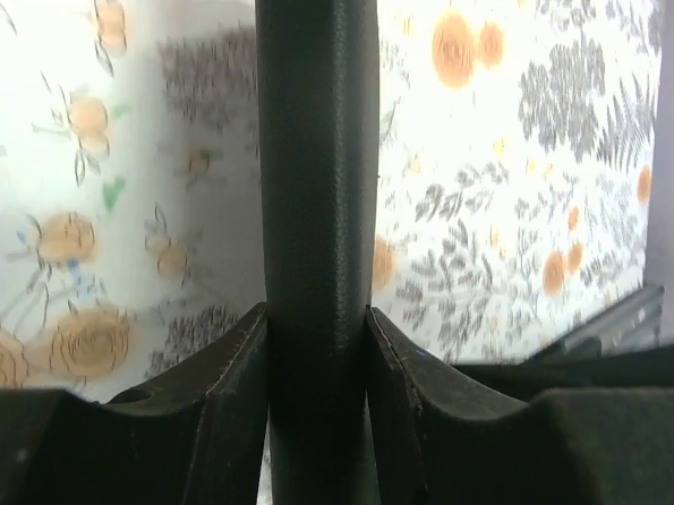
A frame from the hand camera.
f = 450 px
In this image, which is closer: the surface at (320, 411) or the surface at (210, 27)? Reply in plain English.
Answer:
Between the surface at (210, 27) and the surface at (320, 411), the nearer to the camera turns out to be the surface at (320, 411).
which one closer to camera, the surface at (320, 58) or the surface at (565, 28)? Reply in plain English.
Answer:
When the surface at (320, 58) and the surface at (565, 28) are compared by distance to the camera, the closer is the surface at (320, 58).
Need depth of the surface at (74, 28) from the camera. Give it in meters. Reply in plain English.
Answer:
In camera coordinates, the surface at (74, 28) has a depth of 0.147m.
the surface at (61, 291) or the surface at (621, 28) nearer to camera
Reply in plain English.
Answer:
Of the surface at (61, 291) and the surface at (621, 28), the camera is closer to the surface at (61, 291).
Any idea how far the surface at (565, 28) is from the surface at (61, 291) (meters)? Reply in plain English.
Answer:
The Euclidean distance from the surface at (565, 28) to the surface at (61, 291) measures 0.397m.
